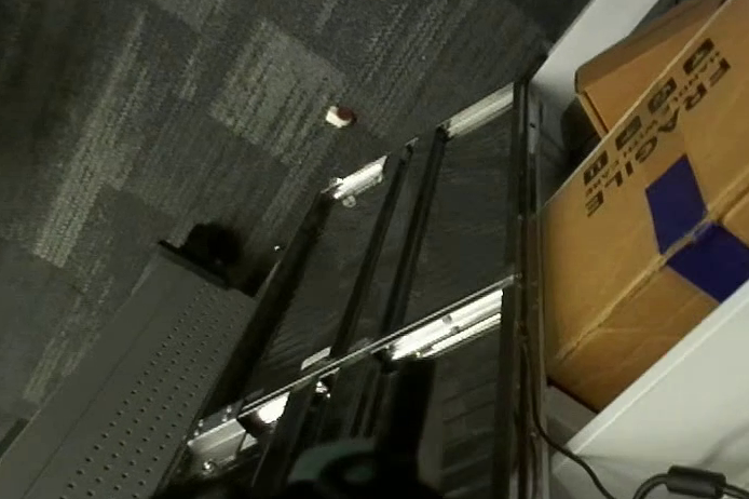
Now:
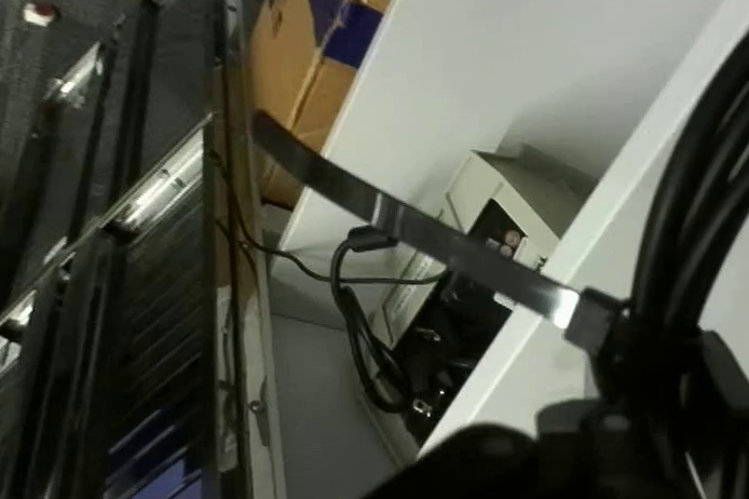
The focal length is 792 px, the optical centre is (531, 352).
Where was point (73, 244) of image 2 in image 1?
[338, 359]
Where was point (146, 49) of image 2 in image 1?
[433, 174]
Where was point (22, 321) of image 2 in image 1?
[267, 419]
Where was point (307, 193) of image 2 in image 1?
[621, 406]
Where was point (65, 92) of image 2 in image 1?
[341, 190]
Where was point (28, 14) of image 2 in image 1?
[329, 115]
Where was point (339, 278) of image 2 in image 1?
out of view
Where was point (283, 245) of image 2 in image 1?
[575, 447]
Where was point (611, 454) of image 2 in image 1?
on the gripper
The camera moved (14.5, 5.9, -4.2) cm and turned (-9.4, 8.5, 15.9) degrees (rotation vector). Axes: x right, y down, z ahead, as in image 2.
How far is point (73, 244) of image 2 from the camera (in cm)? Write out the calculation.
Same point in image 1: (338, 359)
Lens distortion: small
With the camera's turn undone = (338, 359) rotated by (9.4, -8.5, -15.9) degrees = (199, 300)
Shift in x = 199 − 73 = 126 px
Pixels from centre = 199 − 531 = -332 px
Depth = (focal length × move right − pixels from centre × move ahead) / shift = (792 × 14.5 − (-332) × (-4.2)) / 126 = (11484 − 1394.4) / 126 = 10089.6 / 126 = 80.1 cm
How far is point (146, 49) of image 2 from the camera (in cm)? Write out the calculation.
Same point in image 1: (433, 174)
Lens distortion: small
With the camera's turn undone = (433, 174) rotated by (9.4, -8.5, -15.9) degrees = (235, 78)
Shift in x = 235 − 146 = 89 px
Pixels from centre = 235 − 531 = -296 px
Depth = (focal length × move right − pixels from centre × move ahead) / shift = (792 × 14.5 − (-296) × (-4.2)) / 89 = (11484 − 1243.2) / 89 = 10240.8 / 89 = 115.1 cm
